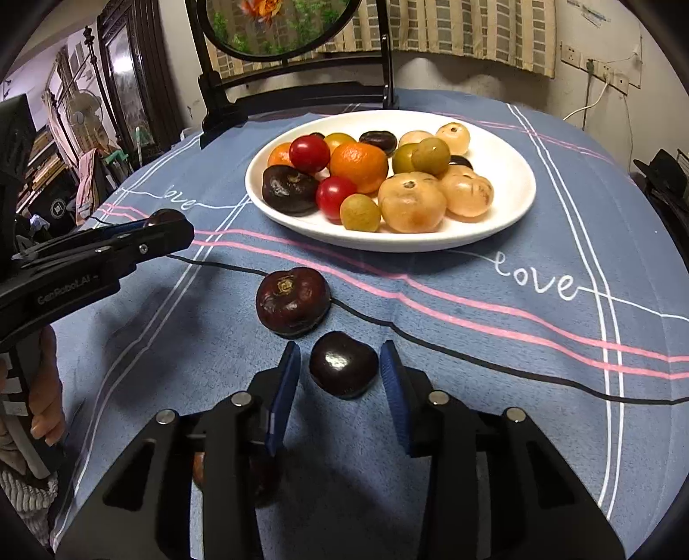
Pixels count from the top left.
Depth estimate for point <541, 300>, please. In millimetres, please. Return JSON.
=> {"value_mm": 128}
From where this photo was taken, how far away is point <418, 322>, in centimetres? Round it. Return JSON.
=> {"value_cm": 14}
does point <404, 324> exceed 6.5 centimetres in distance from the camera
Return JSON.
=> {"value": true}
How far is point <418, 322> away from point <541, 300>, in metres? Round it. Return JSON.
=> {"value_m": 0.08}
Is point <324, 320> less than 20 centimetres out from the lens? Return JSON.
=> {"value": true}
